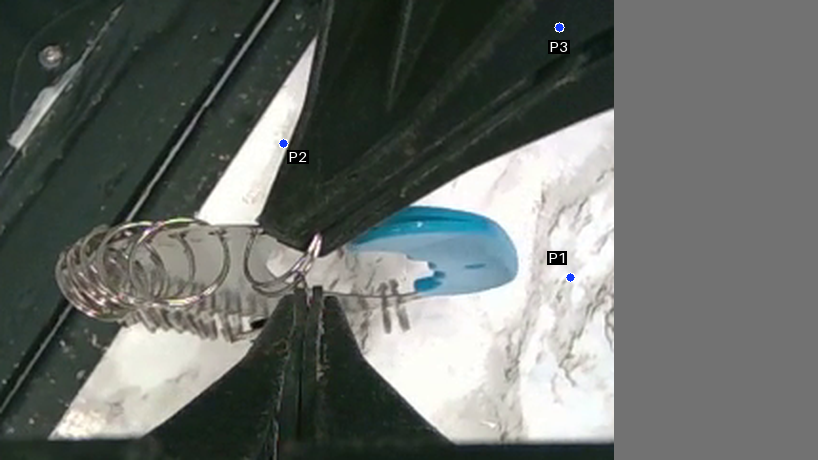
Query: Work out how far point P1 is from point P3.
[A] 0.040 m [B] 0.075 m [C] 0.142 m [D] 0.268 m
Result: D
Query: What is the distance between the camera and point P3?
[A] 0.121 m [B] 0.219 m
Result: A
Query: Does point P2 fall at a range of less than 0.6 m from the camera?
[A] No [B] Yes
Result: B
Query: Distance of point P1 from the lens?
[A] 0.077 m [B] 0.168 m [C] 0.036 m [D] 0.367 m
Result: D
